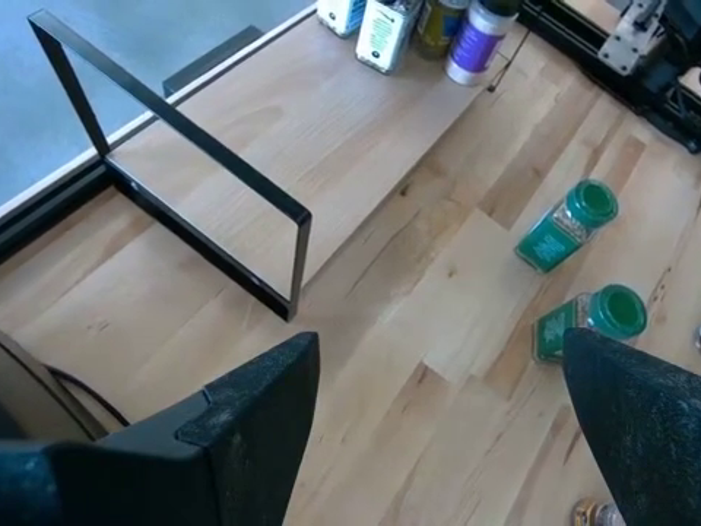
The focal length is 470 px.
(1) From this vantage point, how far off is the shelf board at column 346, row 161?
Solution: 0.447m.
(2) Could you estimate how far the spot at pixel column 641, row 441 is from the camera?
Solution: 0.073m.
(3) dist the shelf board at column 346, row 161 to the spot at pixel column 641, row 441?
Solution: 0.397m.
